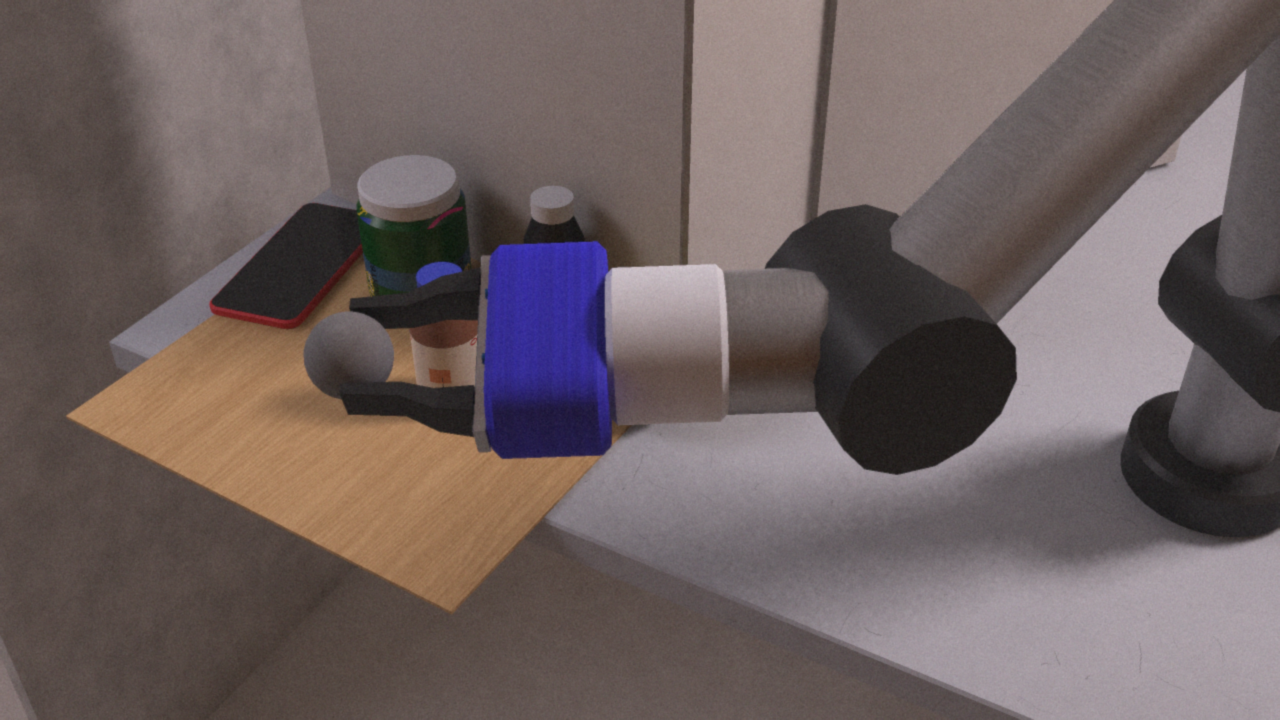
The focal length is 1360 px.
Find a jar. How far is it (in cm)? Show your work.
Location: (410, 221)
Opposite edges: (360, 230), (466, 214)
Apparent span = sqrt((466 - 360)^2 + (230 - 214)^2) = 107 px
Actual span ≈ 7.7 cm
Distance = focal length * actual span / apparent span = 1360 * 7.7 / 107 = 97.9 cm
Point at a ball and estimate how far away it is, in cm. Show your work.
Location: (347, 352)
Opposite edges: (306, 369), (388, 336)
Apparent span = sqrt((388 - 306)^2 + (369 - 336)^2) = 88 px
Actual span ≈ 3.8 cm
Distance = focal length * actual span / apparent span = 1360 * 3.8 / 88 = 58.7 cm
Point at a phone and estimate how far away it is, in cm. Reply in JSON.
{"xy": [293, 268], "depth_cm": 105.9}
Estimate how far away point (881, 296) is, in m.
0.565
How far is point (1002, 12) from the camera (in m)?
1.019
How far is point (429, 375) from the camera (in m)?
0.908
